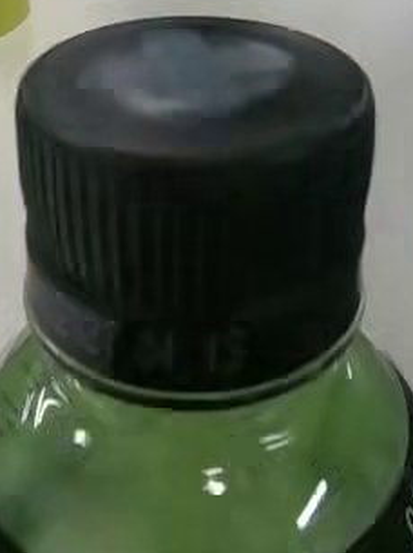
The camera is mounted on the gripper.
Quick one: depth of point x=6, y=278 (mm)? 342 millimetres
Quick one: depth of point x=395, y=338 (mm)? 316 millimetres
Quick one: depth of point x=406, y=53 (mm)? 521 millimetres
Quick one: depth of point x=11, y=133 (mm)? 435 millimetres
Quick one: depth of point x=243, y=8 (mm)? 580 millimetres
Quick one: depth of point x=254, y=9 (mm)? 577 millimetres
